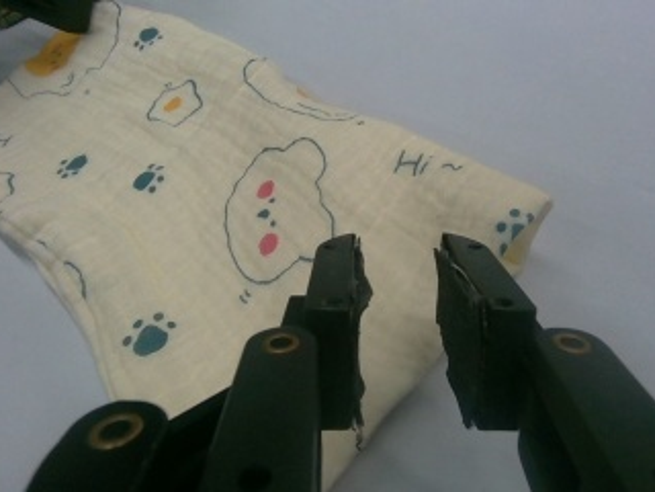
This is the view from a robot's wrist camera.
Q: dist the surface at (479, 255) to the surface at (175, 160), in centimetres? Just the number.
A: 15.7
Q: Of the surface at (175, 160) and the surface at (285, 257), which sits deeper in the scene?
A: surface at (175, 160)
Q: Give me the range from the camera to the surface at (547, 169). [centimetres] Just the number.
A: 17.1
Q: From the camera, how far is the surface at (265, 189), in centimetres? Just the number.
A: 17.9
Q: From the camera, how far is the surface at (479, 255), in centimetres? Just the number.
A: 9.1
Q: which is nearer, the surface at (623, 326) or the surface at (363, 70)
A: surface at (623, 326)
